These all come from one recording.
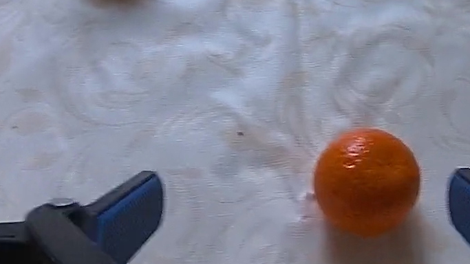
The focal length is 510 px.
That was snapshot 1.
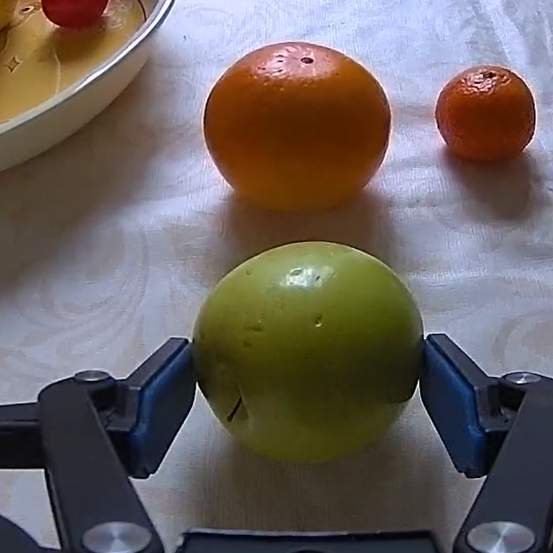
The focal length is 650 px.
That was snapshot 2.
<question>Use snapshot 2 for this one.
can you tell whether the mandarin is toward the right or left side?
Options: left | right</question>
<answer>right</answer>
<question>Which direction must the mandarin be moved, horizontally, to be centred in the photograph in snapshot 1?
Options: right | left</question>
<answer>left</answer>
